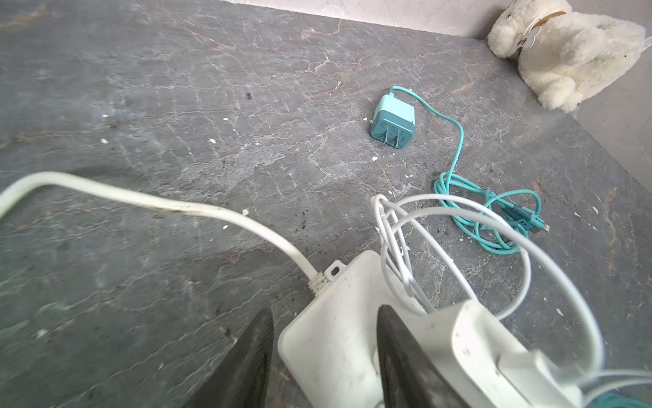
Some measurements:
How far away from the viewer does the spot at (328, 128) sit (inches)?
9.4 inches
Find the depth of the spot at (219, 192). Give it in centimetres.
17.3 centimetres
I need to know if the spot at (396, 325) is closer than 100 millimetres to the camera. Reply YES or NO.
YES
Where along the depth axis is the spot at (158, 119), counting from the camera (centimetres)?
18.9 centimetres
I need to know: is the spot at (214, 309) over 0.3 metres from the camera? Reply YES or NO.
NO
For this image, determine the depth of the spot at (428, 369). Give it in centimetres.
5.8 centimetres
